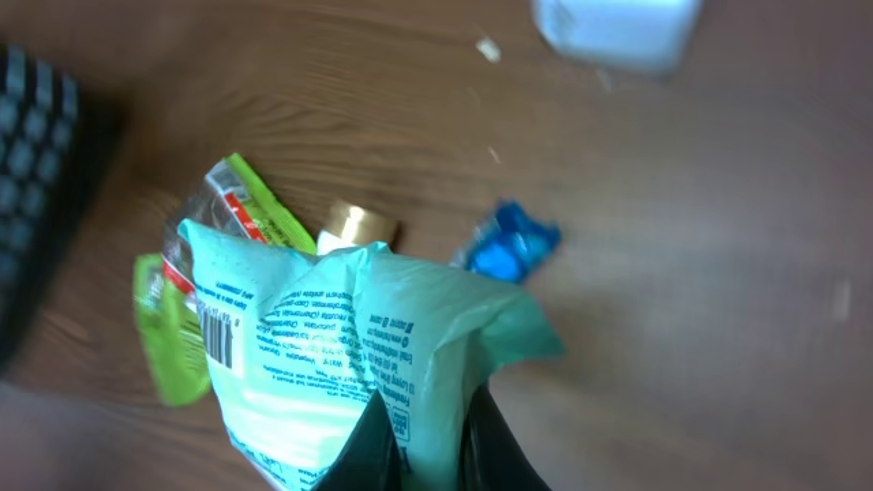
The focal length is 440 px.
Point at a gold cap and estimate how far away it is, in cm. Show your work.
Location: (359, 225)
Endpoints: (331, 215), (392, 238)
Size in the image = sqrt((392 - 331)^2 + (238 - 215)^2) = 65 px
True size: about 4.6 cm
Depth = focal length * true size / size in the image = 440 * 4.6 / 65 = 31.1 cm
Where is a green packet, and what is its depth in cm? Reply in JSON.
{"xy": [235, 205], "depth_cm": 35.8}
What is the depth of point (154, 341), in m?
0.352
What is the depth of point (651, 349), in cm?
26.6
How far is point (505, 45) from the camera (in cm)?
33.5
